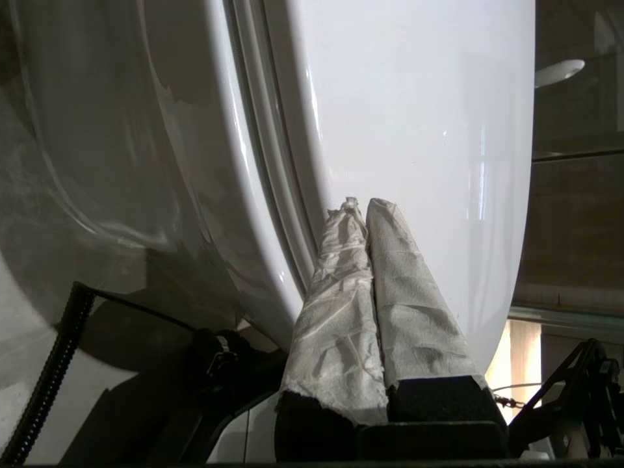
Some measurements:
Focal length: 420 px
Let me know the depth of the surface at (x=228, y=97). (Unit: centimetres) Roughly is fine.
20 centimeters

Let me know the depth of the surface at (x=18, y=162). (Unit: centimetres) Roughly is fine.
49 centimeters

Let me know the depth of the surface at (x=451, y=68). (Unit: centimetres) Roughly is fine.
29 centimeters

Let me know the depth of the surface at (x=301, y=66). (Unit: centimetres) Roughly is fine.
18 centimeters

